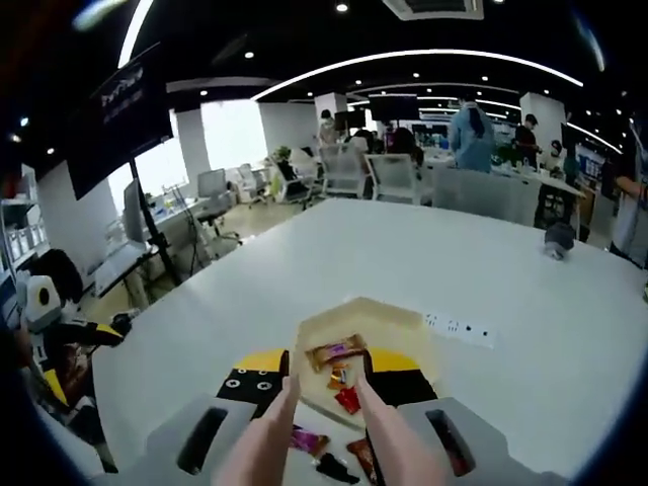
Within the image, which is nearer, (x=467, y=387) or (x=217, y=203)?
(x=467, y=387)

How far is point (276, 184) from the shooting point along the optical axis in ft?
12.387

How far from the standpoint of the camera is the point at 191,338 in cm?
34.4

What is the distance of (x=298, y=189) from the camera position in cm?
237.3

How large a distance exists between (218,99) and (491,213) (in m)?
5.553

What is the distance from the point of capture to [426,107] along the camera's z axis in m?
5.114

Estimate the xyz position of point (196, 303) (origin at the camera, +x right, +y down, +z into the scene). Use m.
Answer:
(-0.320, 0.129, 0.444)

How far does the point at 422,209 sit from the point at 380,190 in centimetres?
112.6

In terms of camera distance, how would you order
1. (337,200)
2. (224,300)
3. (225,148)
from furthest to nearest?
(225,148), (337,200), (224,300)

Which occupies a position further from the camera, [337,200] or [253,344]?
[337,200]

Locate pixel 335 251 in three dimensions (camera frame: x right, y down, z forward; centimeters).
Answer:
(2.1, 0.3, 57.7)

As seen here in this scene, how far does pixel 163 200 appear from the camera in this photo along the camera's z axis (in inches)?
78.54

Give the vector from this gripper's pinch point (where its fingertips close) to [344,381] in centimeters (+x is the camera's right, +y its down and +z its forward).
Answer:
(1.1, 11.6, 11.6)

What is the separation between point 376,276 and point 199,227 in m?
1.940

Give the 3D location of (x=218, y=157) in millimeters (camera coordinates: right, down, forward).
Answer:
(-2543, -2163, 4169)

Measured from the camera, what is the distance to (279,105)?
195.08 inches

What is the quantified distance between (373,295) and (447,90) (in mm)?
6848

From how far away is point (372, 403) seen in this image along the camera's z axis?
0.060 metres

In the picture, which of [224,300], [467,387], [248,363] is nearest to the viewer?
[248,363]

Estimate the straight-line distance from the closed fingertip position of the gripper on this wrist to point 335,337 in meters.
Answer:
0.212

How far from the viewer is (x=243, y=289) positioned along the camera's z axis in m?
0.477

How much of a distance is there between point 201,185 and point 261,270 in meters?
2.731

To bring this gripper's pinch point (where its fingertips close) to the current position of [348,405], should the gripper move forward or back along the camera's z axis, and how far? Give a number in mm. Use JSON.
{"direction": "forward", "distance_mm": 82}

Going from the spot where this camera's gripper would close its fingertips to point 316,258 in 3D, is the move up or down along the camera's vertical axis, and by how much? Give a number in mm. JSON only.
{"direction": "up", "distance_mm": 34}

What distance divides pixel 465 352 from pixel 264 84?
213.56 inches

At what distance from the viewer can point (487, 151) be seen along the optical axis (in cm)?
123.0

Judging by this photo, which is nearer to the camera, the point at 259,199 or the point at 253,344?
the point at 253,344
